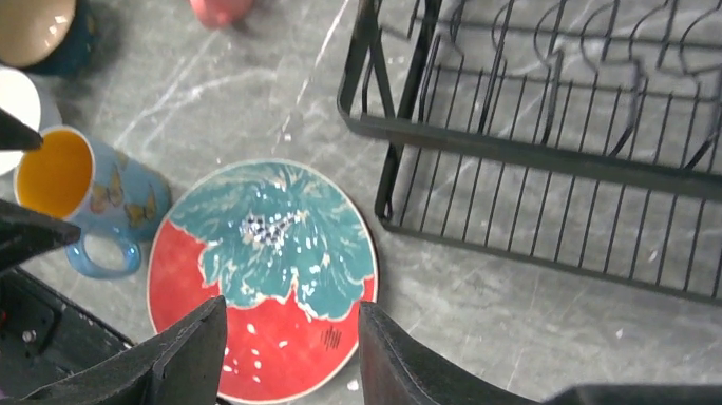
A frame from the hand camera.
If a grasp were aimed at the exact centre of this view, on which side of the blue mug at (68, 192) would the gripper close, left or right?
right
Suppose you stand behind the camera facing the same way. Which shoulder, left or right, is the blue mug farther from?
right
If the rack at (562, 118) were pushed sideways toward the image's middle, would it go left or right?
left
